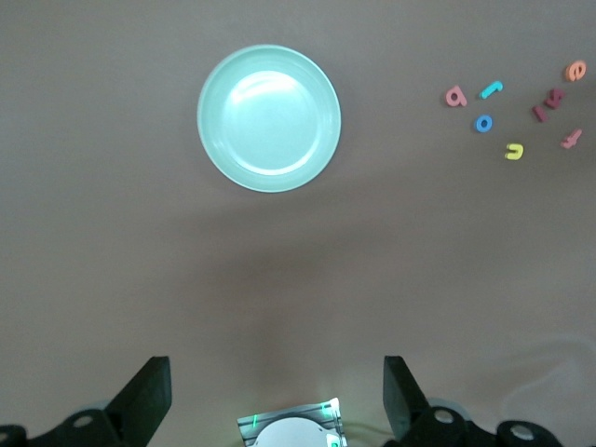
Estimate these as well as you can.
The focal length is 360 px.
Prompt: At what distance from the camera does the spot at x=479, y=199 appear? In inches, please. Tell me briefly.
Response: In camera coordinates, the spot at x=479, y=199 has a depth of 23.2 inches.

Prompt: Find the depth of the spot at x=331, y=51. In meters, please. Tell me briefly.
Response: The spot at x=331, y=51 sits 0.505 meters from the camera.

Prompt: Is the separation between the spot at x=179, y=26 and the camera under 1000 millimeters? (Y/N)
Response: Y

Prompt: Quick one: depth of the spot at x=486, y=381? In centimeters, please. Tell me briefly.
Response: The depth of the spot at x=486, y=381 is 70.1 centimeters.

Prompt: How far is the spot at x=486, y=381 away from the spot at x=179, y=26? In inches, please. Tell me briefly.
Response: As the crow flies, the spot at x=486, y=381 to the spot at x=179, y=26 is 31.8 inches.

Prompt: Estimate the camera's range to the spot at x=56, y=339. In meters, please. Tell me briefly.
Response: The spot at x=56, y=339 is at a depth of 0.600 meters.

